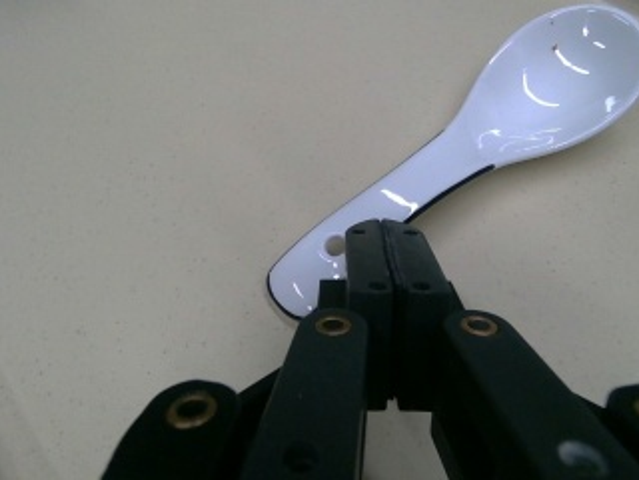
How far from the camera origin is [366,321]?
7.8 centimetres

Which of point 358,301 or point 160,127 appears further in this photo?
point 160,127

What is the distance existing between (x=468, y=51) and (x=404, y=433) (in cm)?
13.9

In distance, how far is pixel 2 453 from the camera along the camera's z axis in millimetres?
105

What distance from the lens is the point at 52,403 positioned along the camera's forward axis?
0.361 feet

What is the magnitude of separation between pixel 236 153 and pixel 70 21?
0.349 ft

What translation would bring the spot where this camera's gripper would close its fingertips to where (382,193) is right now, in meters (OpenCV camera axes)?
(0.002, -0.021, 0.006)

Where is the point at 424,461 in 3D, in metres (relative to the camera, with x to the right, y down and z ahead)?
(0.023, 0.047, 0.091)

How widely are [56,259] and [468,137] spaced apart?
130mm

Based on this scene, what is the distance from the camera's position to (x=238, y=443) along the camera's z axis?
5.7 cm

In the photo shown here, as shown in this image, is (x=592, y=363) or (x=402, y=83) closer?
(x=592, y=363)

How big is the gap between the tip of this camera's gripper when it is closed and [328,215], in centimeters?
2.7

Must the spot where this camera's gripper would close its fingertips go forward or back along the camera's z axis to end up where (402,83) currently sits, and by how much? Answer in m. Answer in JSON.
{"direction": "forward", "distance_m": 0.044}

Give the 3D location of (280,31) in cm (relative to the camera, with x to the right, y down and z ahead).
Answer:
(-1.5, -8.4, 17.4)

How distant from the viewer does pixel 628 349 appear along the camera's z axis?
10.2cm

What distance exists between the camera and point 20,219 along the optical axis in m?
0.137

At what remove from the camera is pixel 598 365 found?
0.332ft

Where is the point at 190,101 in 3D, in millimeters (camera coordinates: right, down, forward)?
(-46, -50, 158)

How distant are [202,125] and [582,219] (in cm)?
12.5

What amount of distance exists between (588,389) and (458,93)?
0.337 ft

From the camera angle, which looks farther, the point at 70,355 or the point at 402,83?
the point at 402,83

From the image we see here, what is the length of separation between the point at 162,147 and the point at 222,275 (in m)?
0.055

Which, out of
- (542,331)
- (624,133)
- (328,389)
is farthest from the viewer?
(624,133)

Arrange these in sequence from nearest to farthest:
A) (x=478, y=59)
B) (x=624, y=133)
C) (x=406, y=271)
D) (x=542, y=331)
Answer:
1. (x=406, y=271)
2. (x=542, y=331)
3. (x=624, y=133)
4. (x=478, y=59)

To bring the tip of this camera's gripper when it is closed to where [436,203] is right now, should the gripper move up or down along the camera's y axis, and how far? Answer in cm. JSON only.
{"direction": "up", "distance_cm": 2.0}

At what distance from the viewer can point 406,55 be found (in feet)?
0.533

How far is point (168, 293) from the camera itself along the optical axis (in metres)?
0.121
